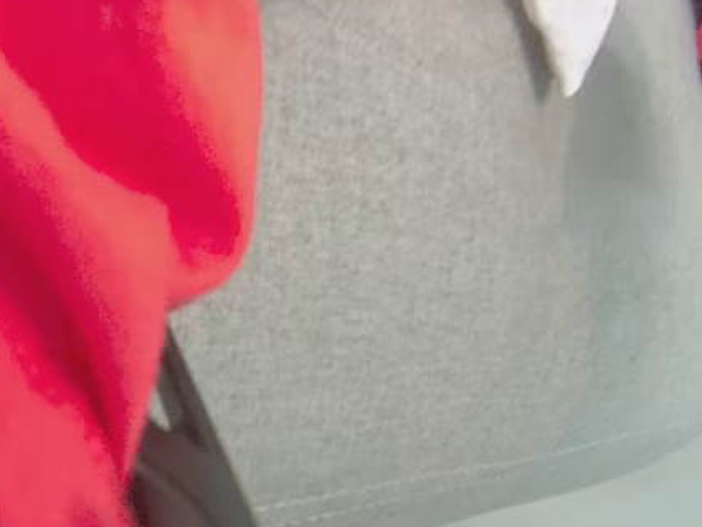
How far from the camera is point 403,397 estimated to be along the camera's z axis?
0.715ft

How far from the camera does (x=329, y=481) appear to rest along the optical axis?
0.199 metres

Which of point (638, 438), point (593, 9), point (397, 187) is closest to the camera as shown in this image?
point (397, 187)

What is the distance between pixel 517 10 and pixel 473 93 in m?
0.042

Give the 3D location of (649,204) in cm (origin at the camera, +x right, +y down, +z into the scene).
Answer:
(11.6, -2.4, 37.7)

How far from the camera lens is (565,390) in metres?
0.313

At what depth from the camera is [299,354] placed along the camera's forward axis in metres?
0.178

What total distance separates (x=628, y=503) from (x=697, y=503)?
37.2 cm

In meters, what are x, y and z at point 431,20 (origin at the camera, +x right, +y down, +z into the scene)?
(0.019, -0.060, 0.214)

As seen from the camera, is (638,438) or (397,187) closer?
(397,187)

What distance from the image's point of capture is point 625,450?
398 millimetres

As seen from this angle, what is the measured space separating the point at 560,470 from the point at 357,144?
0.656 feet

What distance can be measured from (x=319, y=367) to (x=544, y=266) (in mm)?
117

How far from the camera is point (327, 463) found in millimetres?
195

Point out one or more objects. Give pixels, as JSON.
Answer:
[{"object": "cloth", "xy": [20, 126]}]

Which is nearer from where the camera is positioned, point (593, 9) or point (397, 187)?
point (397, 187)

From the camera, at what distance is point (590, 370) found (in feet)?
1.077

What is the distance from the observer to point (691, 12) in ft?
1.559
